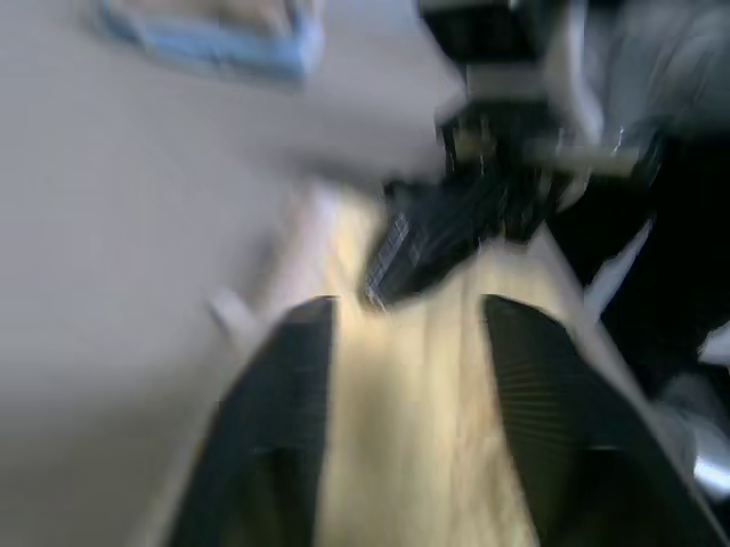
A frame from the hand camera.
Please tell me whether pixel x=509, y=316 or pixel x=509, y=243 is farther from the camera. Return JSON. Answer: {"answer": "pixel x=509, y=243"}
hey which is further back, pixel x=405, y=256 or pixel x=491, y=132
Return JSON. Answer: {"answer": "pixel x=491, y=132"}
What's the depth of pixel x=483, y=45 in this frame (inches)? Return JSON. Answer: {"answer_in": 6.8}
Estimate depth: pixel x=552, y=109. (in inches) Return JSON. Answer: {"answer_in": 7.1}
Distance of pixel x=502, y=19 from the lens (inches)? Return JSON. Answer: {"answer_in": 6.3}
